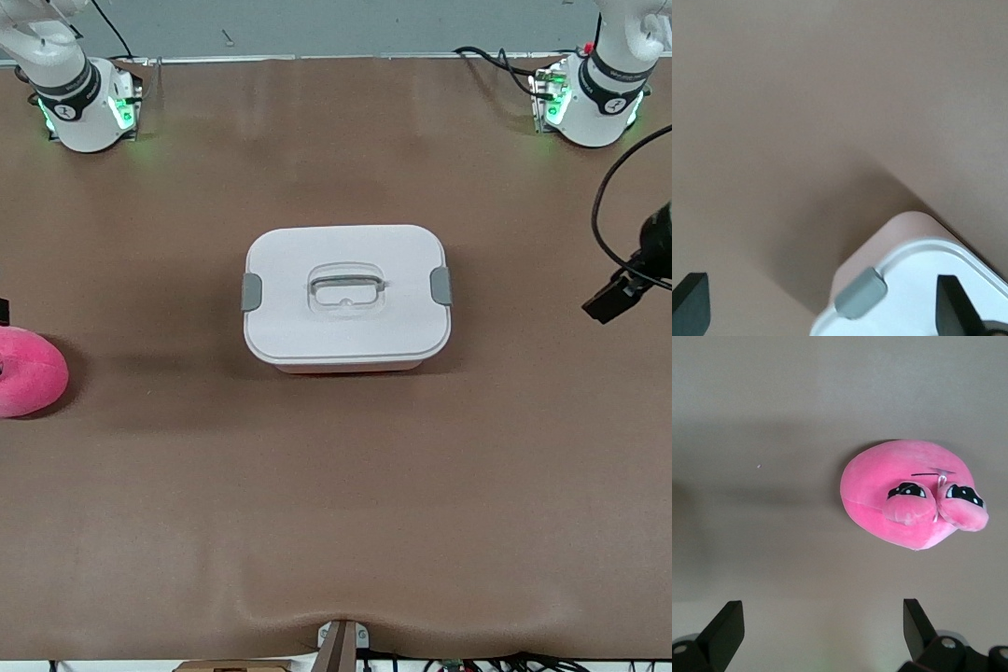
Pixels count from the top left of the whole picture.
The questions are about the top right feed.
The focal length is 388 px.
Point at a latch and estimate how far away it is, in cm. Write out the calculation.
Pixel: (859, 292)
Edges: (849, 283), (872, 308)
Apparent span = √((872 − 849)² + (308 − 283)²) = 34 px
Physical span ≈ 3.7 cm
Distance = focal length × physical span / apparent span = 388 × 3.7 / 34 = 42.2 cm
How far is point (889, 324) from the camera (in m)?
0.451
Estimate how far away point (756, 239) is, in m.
0.593
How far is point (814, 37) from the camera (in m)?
0.513
